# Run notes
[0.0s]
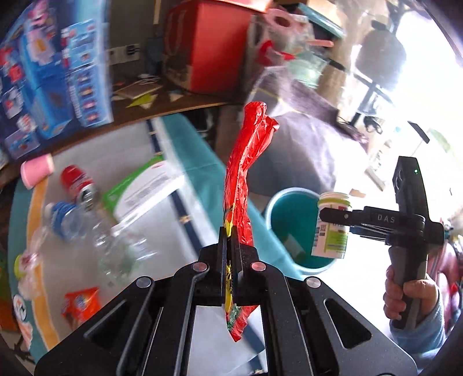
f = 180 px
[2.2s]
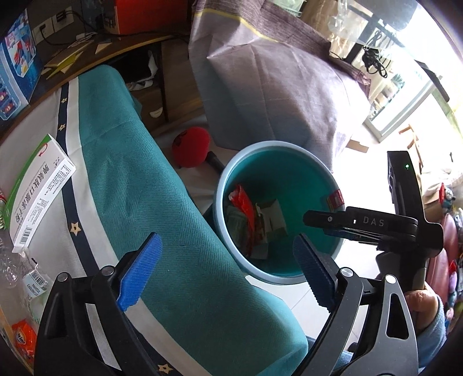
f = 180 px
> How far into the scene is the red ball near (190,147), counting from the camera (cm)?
62.6 cm.
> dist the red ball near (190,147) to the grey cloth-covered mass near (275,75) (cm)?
40.0 cm.
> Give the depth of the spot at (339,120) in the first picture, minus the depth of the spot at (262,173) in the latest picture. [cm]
33.2 cm.
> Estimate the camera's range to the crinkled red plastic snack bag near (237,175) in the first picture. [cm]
12.1 cm.
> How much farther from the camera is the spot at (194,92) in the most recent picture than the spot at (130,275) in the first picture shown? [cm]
32.0 cm.
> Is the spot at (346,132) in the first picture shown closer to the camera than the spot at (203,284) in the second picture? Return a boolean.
False
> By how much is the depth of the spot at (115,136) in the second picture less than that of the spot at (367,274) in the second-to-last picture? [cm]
54.6 cm.
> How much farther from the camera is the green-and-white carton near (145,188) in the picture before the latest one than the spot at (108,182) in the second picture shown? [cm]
11.6 cm.
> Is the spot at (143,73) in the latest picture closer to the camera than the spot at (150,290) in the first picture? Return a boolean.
False
